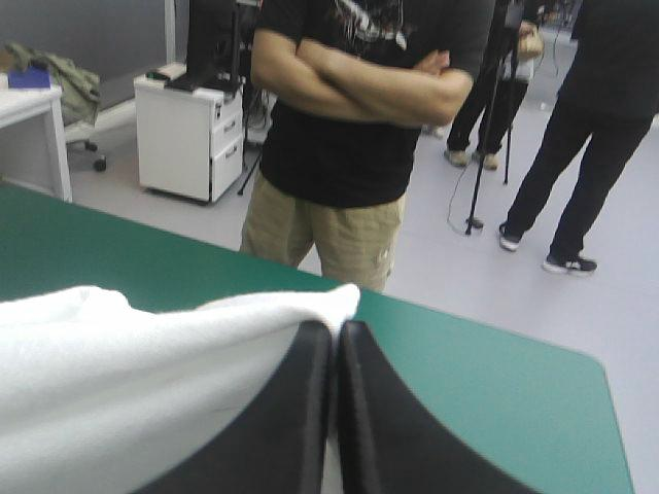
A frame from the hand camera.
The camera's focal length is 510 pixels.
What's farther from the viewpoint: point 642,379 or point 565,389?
point 642,379
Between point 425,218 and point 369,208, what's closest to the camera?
point 369,208
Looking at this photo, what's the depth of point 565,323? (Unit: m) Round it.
2.1 m
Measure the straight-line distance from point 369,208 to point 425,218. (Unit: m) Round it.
1.7 m
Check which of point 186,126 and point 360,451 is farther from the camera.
point 186,126
